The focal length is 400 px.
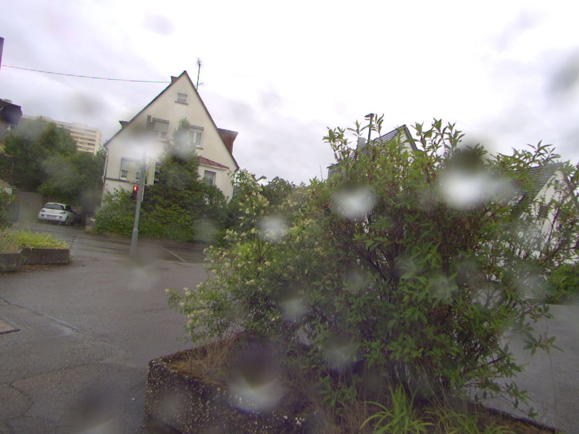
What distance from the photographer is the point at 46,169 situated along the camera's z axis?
37631 mm

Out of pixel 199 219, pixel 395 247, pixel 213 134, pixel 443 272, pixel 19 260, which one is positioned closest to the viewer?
pixel 443 272

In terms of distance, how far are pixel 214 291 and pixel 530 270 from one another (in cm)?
640

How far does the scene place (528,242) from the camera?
2403 millimetres

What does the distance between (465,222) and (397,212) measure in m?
0.36

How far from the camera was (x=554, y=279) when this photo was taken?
2.23 m

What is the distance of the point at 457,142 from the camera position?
86.8 inches

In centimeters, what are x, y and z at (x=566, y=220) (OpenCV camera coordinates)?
(148, 2, 210)

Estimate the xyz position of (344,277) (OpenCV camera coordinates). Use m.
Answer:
(0.38, 0.40, 2.79)

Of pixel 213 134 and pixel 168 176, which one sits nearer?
pixel 168 176

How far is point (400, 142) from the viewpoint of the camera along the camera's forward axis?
2505 millimetres

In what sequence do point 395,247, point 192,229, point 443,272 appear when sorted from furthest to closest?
1. point 192,229
2. point 395,247
3. point 443,272

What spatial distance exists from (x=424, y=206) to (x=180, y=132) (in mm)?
25772

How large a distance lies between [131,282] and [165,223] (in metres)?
17.3

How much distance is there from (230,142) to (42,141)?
20.3 metres

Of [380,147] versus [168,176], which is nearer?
[380,147]

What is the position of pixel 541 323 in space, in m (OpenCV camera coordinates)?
(1.53, 0.62, 2.37)

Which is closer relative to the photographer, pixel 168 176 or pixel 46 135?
pixel 168 176

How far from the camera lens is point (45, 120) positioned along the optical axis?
40.0 metres

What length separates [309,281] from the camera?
119 inches

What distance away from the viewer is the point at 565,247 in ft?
7.20

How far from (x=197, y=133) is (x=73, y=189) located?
32.2 ft

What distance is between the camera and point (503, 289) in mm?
2109
